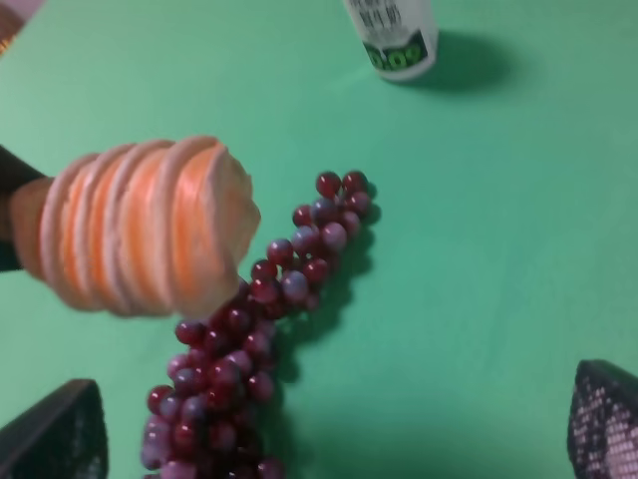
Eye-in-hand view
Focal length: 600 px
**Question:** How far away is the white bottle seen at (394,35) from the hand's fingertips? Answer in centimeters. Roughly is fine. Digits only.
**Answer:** 39

